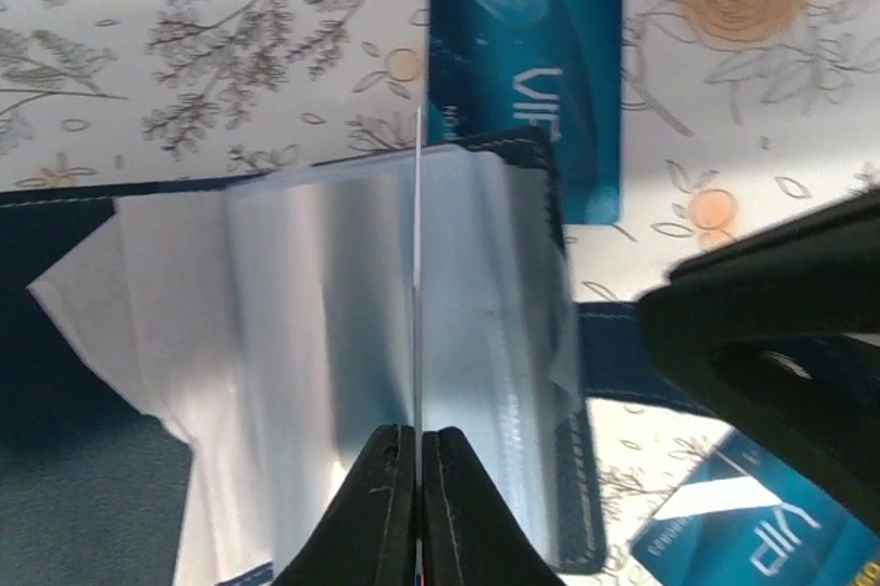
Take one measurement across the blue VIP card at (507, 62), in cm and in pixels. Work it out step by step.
Physical span: about 5.2 cm
Edge pixels: (428, 61), (620, 65)
Span in the image = sqrt((620 - 428)^2 + (65 - 61)^2) = 192 px
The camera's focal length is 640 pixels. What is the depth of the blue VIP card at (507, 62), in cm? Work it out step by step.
Depth = focal length * physical span / span in the image = 640 * 5.2 / 192 = 17.3 cm
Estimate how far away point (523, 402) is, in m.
0.138
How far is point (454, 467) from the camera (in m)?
0.077
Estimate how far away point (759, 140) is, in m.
0.176
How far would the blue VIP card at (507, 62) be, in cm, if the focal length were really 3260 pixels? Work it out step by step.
Depth = focal length * physical span / span in the image = 3260 * 5.2 / 192 = 88.3 cm
